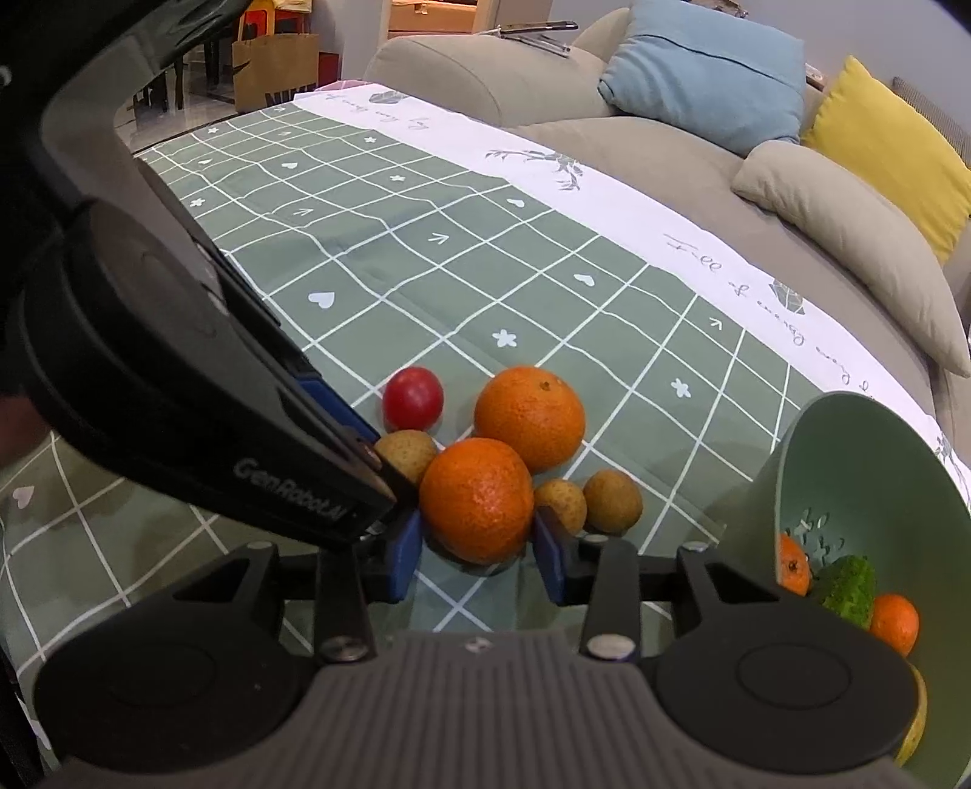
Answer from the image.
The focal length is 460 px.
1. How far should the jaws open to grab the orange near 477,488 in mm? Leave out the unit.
35
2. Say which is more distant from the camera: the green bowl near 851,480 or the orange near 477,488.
green bowl
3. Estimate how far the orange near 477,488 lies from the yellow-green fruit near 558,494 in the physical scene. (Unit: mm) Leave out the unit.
48
